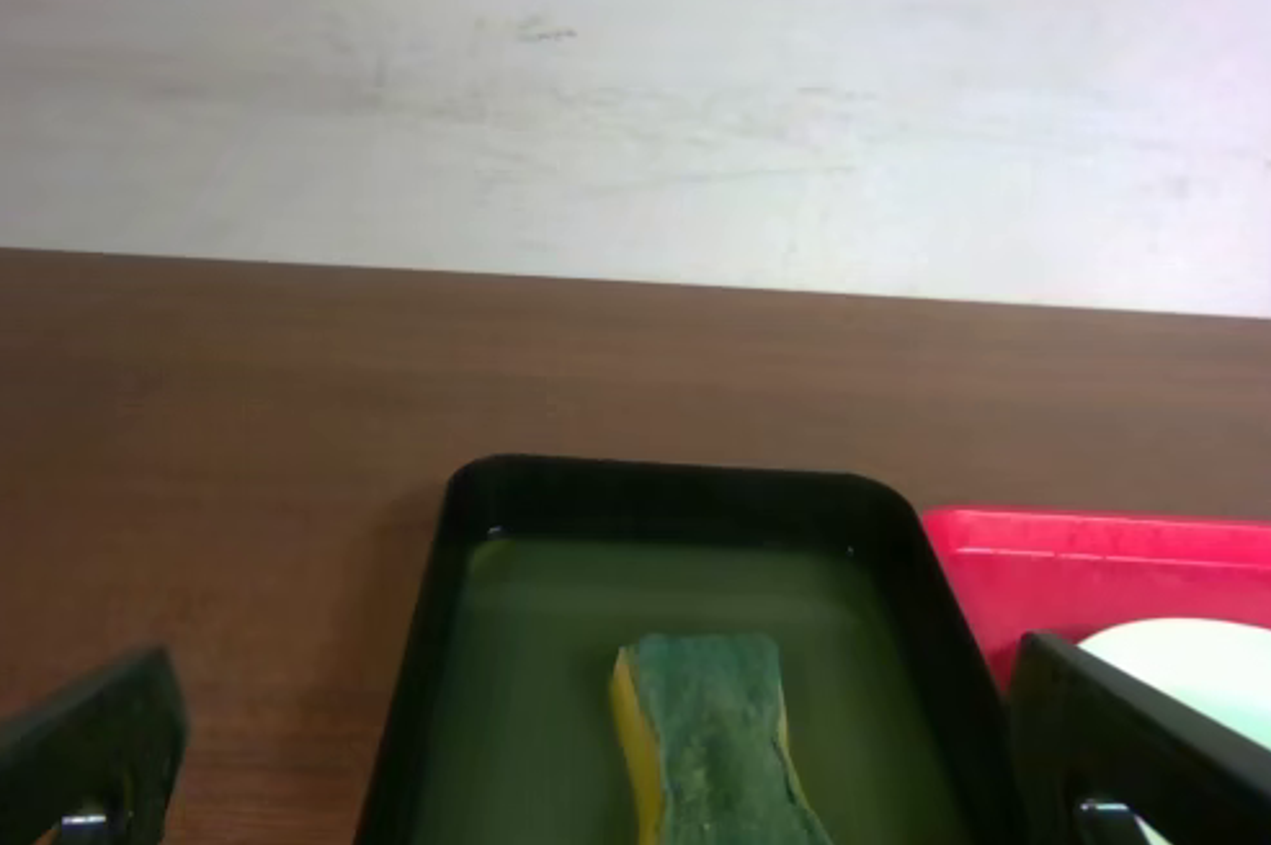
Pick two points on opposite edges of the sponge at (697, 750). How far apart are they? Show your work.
Real size: about 5.0 cm
Endpoints: (626, 765), (785, 733)
Size in the image = sqrt((785 - 626)^2 + (765 - 733)^2) = 162 px
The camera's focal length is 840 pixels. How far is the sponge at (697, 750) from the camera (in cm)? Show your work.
Depth = focal length * real size / size in the image = 840 * 5.0 / 162 = 25.9 cm
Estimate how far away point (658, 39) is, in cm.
53.6
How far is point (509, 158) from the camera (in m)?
0.574
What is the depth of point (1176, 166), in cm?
57.6
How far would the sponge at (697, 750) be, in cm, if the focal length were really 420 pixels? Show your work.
Depth = focal length * real size / size in the image = 420 * 5.0 / 162 = 13.0 cm
